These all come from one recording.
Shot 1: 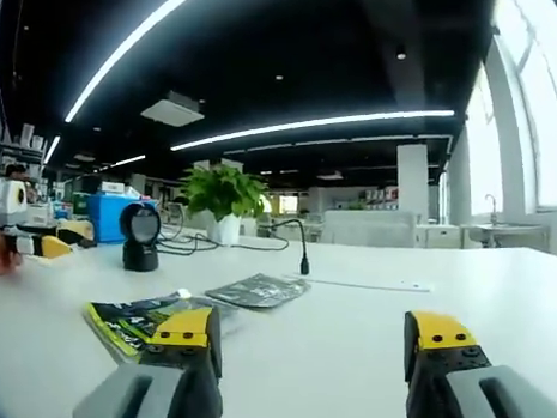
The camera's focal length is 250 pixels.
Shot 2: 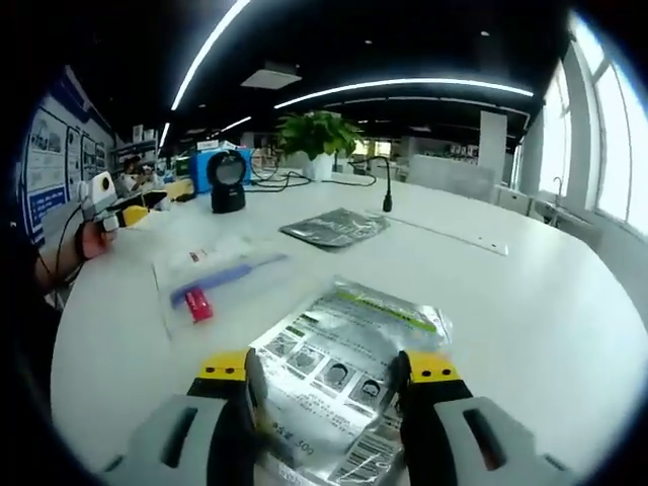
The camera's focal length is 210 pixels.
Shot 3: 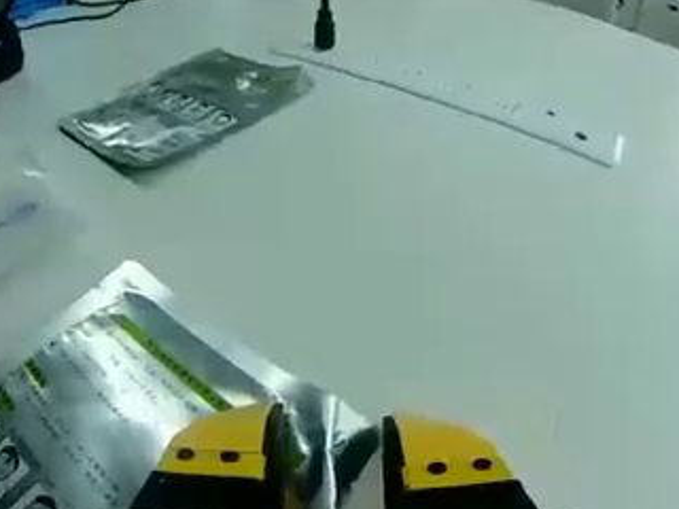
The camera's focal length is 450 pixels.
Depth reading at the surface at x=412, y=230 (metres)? about 0.19 m
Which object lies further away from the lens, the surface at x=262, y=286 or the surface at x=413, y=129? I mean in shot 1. the surface at x=413, y=129
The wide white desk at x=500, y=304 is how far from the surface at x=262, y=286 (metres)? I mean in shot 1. about 0.38 m
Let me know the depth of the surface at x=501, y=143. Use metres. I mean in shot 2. about 3.21 m
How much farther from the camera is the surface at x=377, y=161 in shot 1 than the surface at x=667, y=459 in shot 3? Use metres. 5.00 m
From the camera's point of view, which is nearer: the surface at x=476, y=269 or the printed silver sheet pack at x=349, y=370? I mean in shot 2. the printed silver sheet pack at x=349, y=370
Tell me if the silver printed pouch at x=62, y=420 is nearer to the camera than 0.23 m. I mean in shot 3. yes
